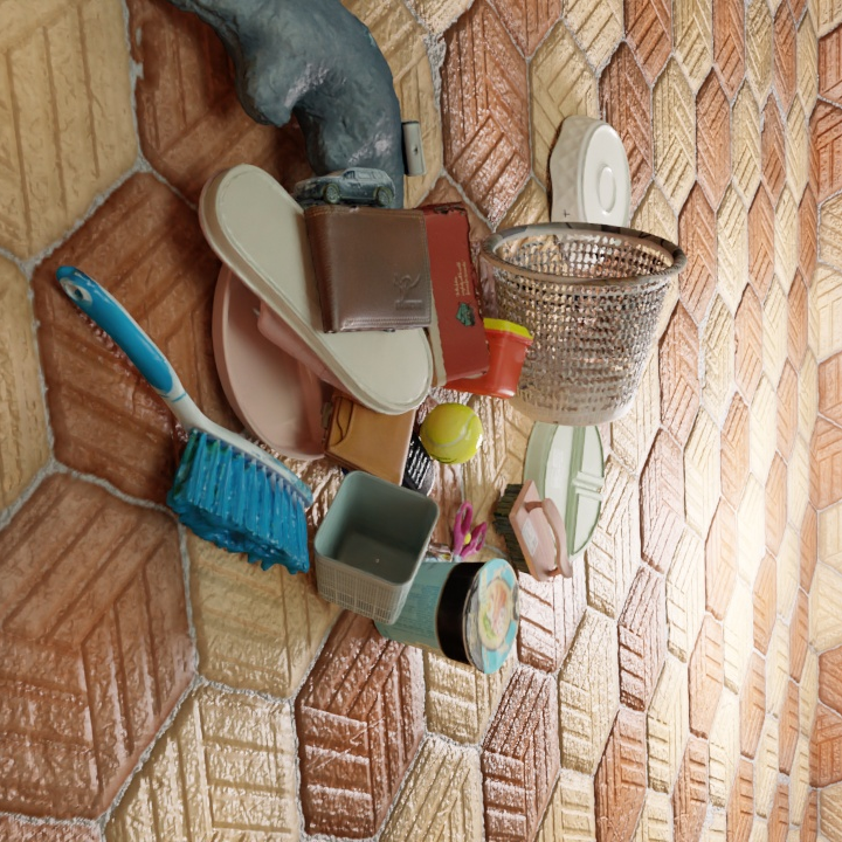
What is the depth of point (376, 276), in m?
0.85
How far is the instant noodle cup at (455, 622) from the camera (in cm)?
106.2
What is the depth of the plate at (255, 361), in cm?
93.2
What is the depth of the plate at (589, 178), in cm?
144.0
